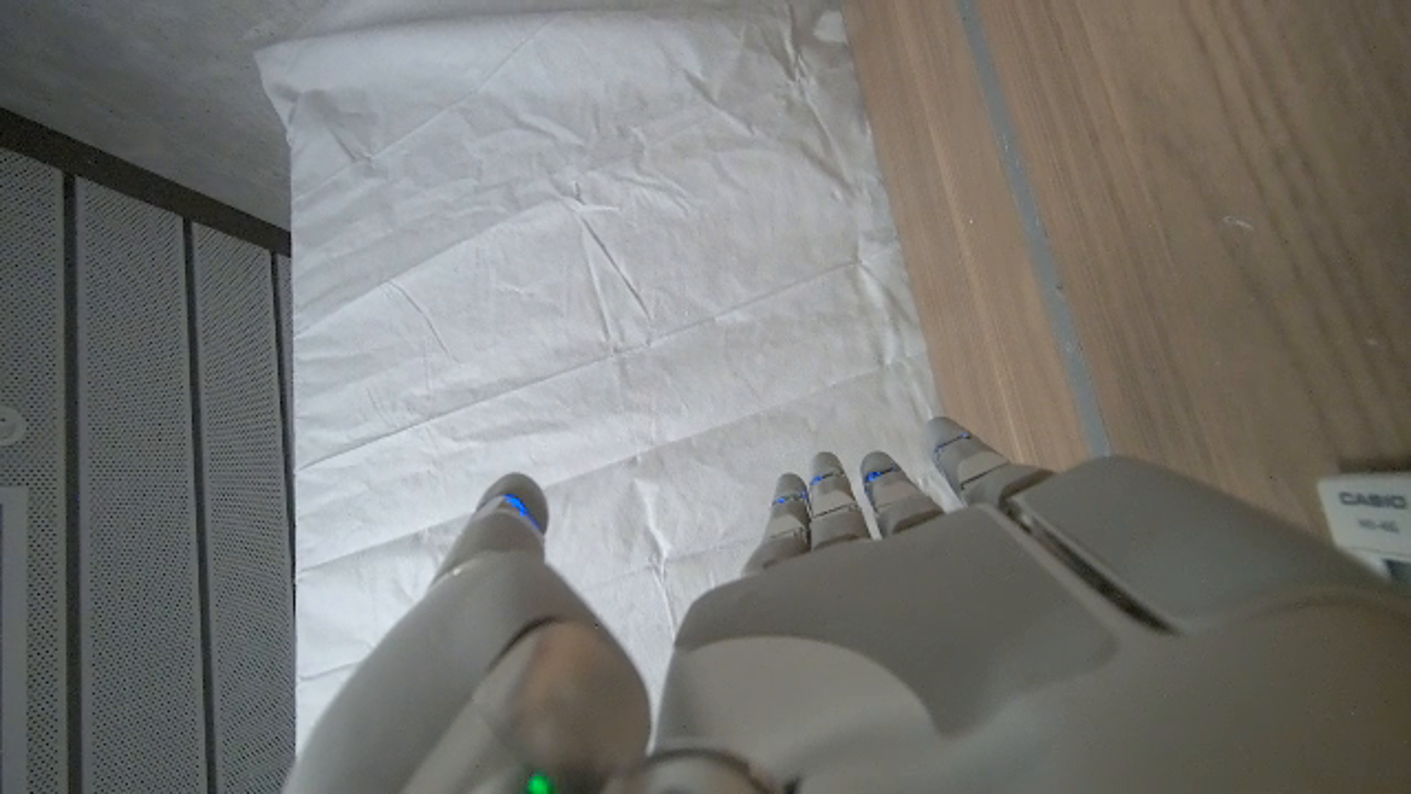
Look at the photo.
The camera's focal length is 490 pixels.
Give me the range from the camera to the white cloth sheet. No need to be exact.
58 cm.
